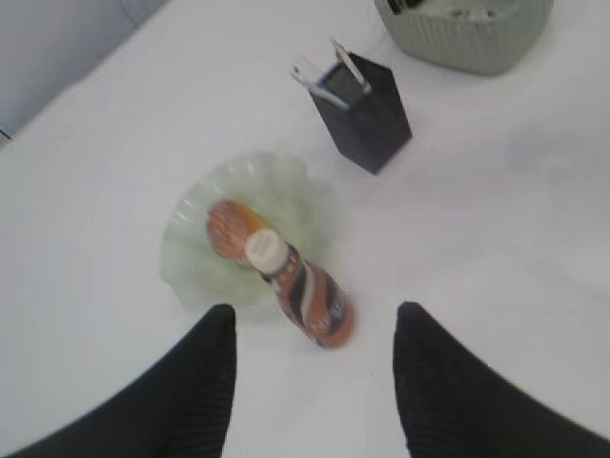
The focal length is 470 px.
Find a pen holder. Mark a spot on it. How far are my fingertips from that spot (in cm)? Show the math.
Where the fingertips would meet: pixel (314, 337), depth: about 12.0 cm
Pen holder: pixel (367, 114), depth: about 52.3 cm
Ahead = object depth - fingertip depth = 52.3 - 12.0 = 40.3 cm
Right of the fingertips: about 6.6 cm
Down from the fingertips: about -14.2 cm
Distance = sqrt(ahead^2 + right^2 + down^2) = sqrt(40.3^2 + 6.6^2 + (-14.2)^2) = 43.2 cm
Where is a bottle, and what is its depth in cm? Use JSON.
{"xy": [305, 301], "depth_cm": 41.3}
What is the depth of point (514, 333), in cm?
42.5
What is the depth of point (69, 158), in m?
0.90
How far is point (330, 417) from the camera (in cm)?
45.0
